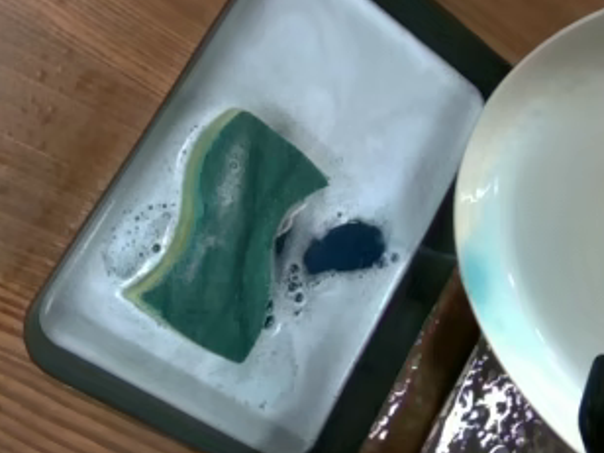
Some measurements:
1. How wide do my fingers need to spread to hold the small blue blob, in m? Leave out the unit.
0.028
2. How far off is the sponge tray from whoever took this picture, in m? Leave out the unit.
0.372
3. Measure how far the sponge tray at (x=342, y=67) and the small blue blob at (x=342, y=248) are from each other. Use m. Leave out the unit.
0.105
